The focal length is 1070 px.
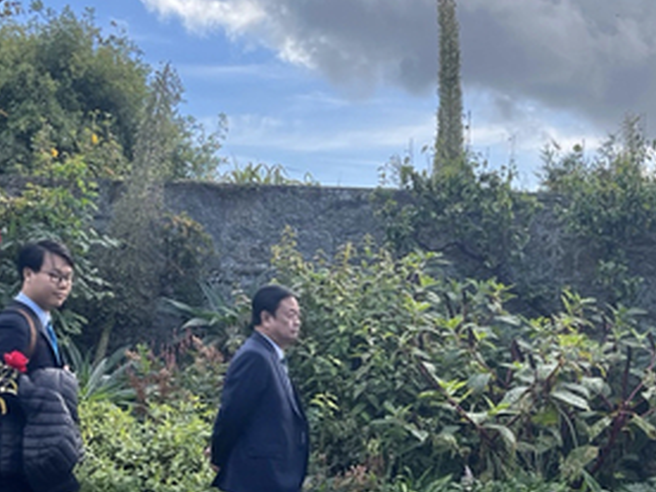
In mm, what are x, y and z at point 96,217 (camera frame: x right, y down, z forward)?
(-2026, -231, 9619)

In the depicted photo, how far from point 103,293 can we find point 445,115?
4.33 m

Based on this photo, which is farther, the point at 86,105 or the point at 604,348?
the point at 86,105

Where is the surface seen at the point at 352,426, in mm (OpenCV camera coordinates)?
(169, 1205, 7018)

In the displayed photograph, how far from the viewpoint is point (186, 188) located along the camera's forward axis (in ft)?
32.4

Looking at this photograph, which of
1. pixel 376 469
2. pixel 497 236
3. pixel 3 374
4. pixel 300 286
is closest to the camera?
pixel 3 374

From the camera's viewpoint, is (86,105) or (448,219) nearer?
(448,219)

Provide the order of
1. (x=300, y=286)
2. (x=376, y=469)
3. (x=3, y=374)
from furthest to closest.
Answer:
1. (x=300, y=286)
2. (x=376, y=469)
3. (x=3, y=374)

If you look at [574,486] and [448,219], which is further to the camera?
[448,219]

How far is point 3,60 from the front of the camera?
1354cm

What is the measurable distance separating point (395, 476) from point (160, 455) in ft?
5.12

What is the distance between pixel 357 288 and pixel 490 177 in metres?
2.45

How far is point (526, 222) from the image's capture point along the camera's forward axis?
9.70 meters

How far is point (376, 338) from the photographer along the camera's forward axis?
739 cm

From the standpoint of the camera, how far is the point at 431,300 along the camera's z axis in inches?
296

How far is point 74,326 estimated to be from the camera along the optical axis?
8.72 meters

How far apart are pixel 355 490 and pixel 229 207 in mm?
4057

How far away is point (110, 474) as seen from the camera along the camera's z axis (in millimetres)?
5943

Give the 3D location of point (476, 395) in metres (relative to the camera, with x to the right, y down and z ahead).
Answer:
(0.99, 1.00, 7.00)

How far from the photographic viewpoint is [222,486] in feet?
16.8

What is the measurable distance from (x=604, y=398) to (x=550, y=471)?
2.47 feet

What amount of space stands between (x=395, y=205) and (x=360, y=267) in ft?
3.22

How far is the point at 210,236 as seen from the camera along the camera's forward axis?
31.8 ft
